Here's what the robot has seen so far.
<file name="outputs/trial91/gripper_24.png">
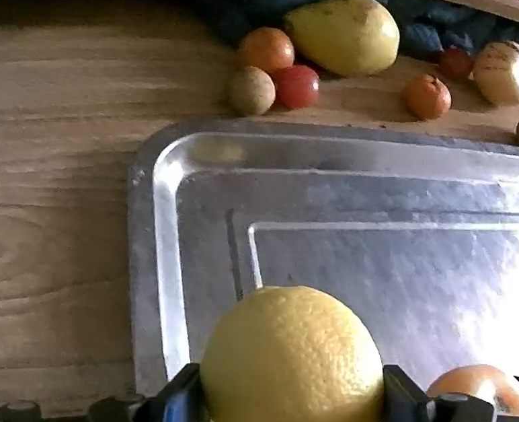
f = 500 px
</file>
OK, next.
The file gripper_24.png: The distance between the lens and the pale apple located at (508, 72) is 31 centimeters.
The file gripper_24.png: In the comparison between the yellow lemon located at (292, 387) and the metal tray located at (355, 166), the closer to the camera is the yellow lemon.
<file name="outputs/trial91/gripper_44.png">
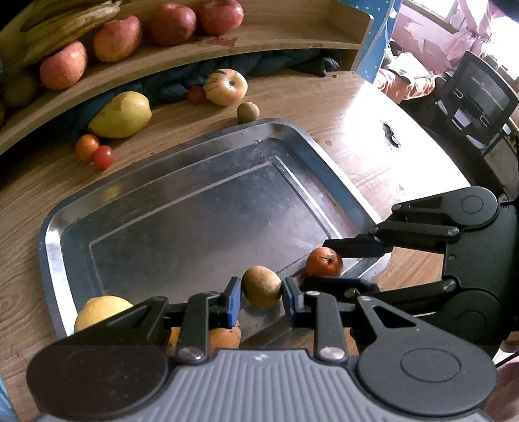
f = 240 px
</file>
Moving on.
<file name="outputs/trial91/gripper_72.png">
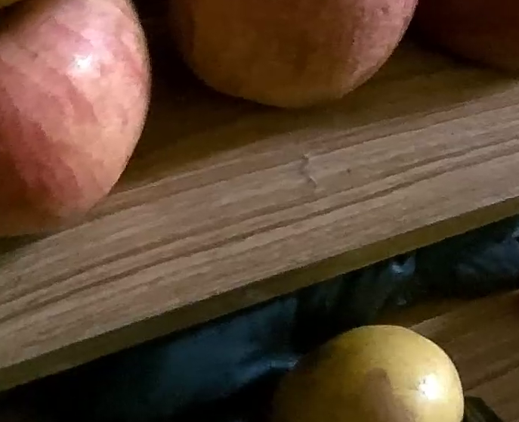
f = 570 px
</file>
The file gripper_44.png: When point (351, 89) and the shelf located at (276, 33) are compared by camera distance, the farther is point (351, 89).
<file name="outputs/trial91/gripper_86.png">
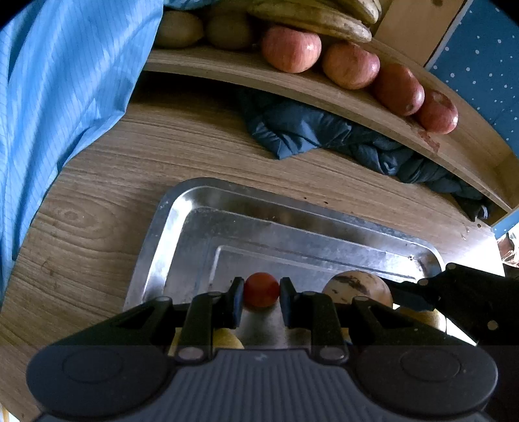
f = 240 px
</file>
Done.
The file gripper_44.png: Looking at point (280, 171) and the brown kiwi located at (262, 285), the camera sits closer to the brown kiwi located at (262, 285).
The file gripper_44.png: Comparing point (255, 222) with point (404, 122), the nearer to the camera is point (255, 222).
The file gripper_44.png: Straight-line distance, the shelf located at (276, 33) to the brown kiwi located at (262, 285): 37 centimeters.
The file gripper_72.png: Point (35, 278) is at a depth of 12 centimeters.
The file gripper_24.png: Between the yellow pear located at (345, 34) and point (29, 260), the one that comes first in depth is point (29, 260).
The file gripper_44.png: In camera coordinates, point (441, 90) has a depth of 110 centimeters.
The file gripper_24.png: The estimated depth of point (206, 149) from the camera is 23 centimeters.
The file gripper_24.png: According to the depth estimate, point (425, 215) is 25 centimeters from the camera.
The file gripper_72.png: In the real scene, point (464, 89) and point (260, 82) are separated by 7 centimeters, point to point.
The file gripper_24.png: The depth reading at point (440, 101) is 29 centimeters.
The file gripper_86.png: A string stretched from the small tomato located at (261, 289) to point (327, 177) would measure 15 centimeters.
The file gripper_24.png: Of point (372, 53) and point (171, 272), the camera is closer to point (171, 272).
